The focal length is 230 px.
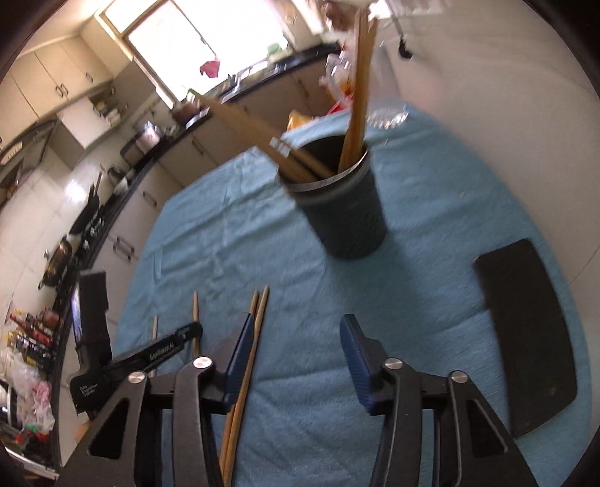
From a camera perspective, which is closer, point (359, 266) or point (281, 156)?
point (281, 156)

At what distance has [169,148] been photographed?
129.9 centimetres

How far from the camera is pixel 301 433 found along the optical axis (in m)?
0.150

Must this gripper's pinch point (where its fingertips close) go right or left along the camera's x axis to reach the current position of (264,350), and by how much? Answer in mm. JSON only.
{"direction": "left", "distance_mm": 32}

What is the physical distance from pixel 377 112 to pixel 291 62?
1.188 m

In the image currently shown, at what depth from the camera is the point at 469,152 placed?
224 mm

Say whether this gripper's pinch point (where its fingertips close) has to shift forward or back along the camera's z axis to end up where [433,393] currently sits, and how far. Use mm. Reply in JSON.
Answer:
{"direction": "back", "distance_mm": 68}

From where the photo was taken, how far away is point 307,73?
99.3 centimetres

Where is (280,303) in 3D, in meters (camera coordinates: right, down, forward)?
(-0.016, 0.046, 0.236)

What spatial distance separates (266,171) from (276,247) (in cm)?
20.1

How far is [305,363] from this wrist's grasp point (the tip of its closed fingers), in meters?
0.081

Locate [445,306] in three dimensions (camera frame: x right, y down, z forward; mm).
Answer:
(124, 39, 158)

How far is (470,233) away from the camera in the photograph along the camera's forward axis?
17.7 centimetres

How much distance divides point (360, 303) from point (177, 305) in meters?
0.263

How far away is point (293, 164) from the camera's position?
187mm

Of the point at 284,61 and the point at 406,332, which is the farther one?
the point at 284,61

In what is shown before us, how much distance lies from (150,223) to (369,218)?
1.406 metres

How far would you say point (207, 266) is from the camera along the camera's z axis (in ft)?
1.076

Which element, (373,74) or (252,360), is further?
(373,74)

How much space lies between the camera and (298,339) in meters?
0.204

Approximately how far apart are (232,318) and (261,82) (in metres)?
1.348

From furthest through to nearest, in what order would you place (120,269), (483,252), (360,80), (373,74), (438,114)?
(120,269)
(438,114)
(373,74)
(483,252)
(360,80)

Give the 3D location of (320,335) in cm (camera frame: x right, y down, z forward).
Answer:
(2.2, 6.8, 19.8)

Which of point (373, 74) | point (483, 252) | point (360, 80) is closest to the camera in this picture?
point (360, 80)

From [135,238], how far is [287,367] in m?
1.273

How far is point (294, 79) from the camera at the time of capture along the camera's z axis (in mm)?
1025

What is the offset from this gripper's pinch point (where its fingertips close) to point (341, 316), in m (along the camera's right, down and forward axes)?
(0.039, 0.015, 0.070)
